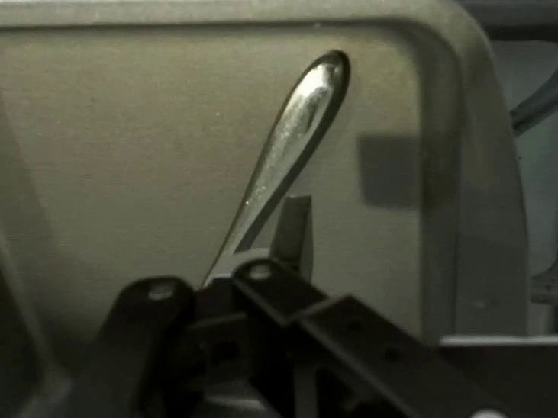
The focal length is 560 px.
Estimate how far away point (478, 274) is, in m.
0.15
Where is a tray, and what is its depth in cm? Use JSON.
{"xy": [117, 175], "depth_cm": 21.1}
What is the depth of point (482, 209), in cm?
13.9
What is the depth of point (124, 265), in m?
0.23
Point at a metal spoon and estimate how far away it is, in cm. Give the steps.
Pixel: (296, 129)
Edges: (263, 151), (300, 170)
Apparent size = sqrt((300 - 263)^2 + (170 - 151)^2) = 42 px
Actual size ≈ 1.5 cm
Depth = focal length * actual size / apparent size = 560 * 1.5 / 42 = 20.0 cm
